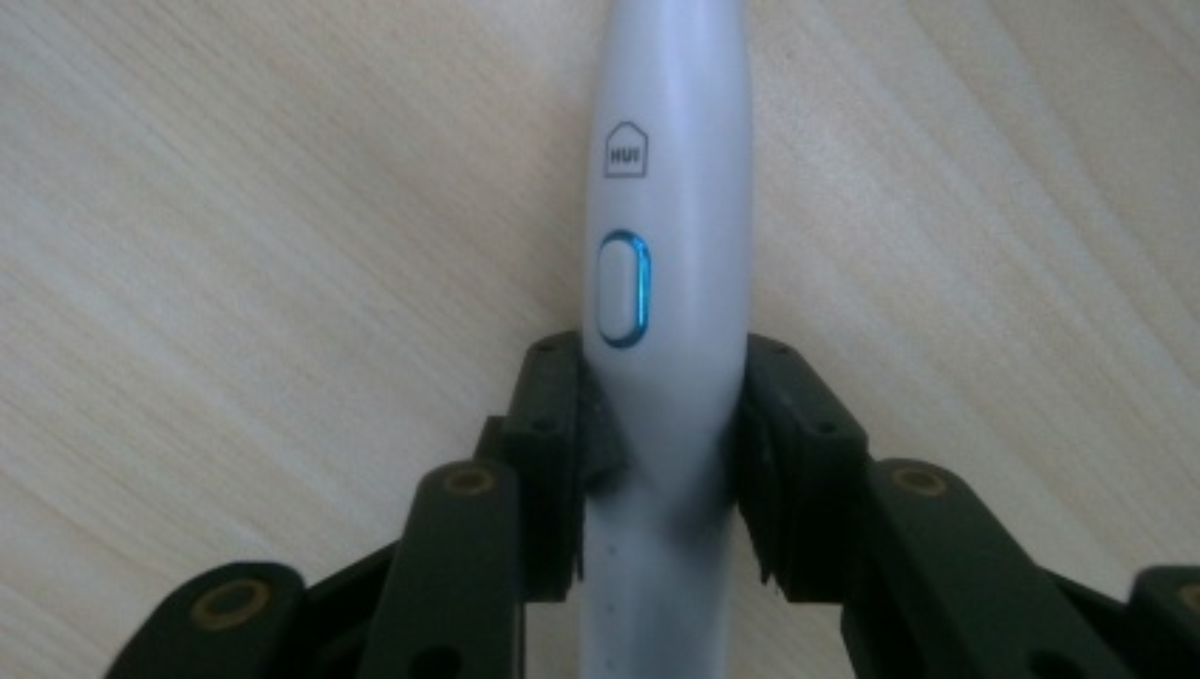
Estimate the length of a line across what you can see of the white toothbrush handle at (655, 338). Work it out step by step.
Actual span ≈ 2.3 cm
Edge pixels: (581, 335), (745, 343)
Span in the image = √((745 - 581)² + (343 - 335)²) = 164 px
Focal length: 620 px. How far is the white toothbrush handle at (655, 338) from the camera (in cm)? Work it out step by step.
Distance = focal length × actual span / span in the image = 620 × 2.3 / 164 = 8.7 cm
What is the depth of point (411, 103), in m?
0.10
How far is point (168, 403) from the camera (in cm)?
11.6
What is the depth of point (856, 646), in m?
0.07
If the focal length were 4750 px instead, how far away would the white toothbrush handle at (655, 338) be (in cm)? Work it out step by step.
Distance = focal length × actual span / span in the image = 4750 × 2.3 / 164 = 66.6 cm
